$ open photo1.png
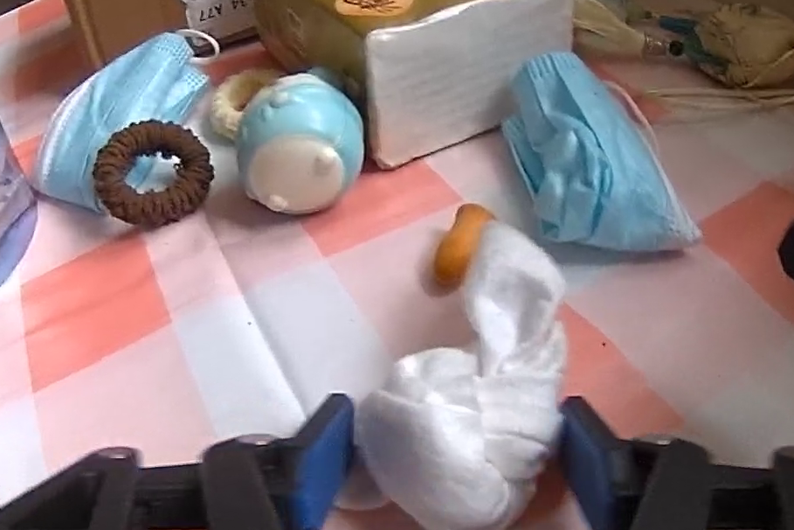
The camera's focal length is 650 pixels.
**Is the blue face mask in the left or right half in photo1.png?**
right

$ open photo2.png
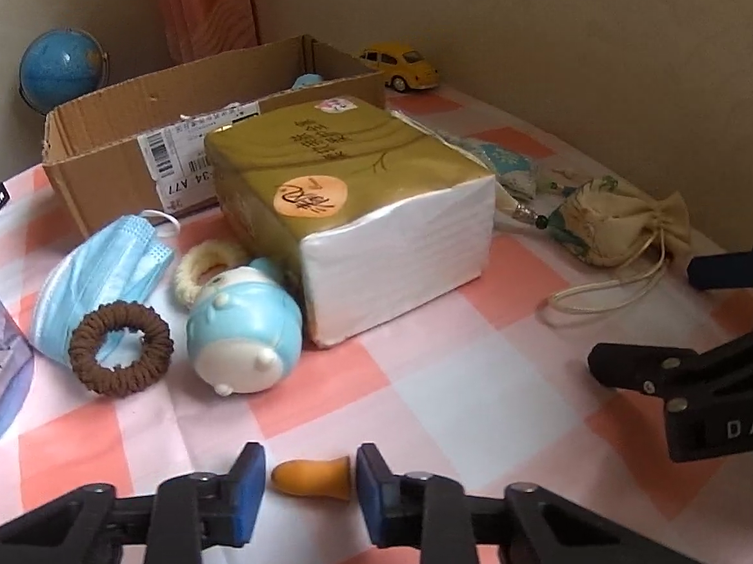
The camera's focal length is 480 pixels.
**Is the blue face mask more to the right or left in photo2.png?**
left

